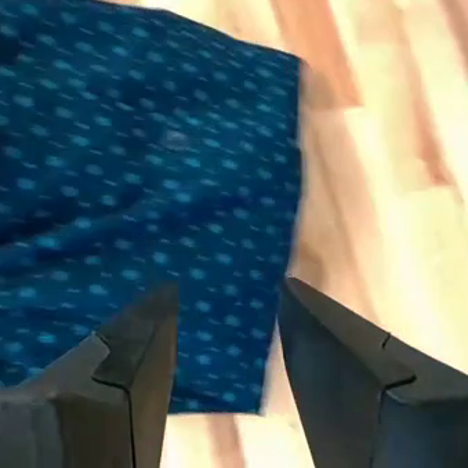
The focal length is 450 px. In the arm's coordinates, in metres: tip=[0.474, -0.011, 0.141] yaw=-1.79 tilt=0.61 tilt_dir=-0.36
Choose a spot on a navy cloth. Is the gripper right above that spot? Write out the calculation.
Navy cloth: pixel (111, 187)
Going straight down, the gripper lands at: (190, 321)
Offset right in the image ≈ -0.042 m
Offset up in the image ≈ 0.068 m
Image right, in the arm's axes = (cos(yaw), sin(yaw)) = (cos(-1.79), sin(-1.79)) = (-0.217, -0.976)
Image up, in the arm's axes = (-sin(yaw), cos(yaw)) = (0.976, -0.217)
Move = offset right × image right + offset up × image up = -0.042 × (-0.217, -0.976) + 0.068 × (0.976, -0.217) = (0.075, 0.026) m
New position = tip + move = (0.474, -0.011) + (0.075, 0.026) = (0.549, 0.015) m
Distance to move = √(0.075² + 0.026²) = 0.079 m
Lined up (within 0.02 m)? 0.079 ≥ 0.02, so no
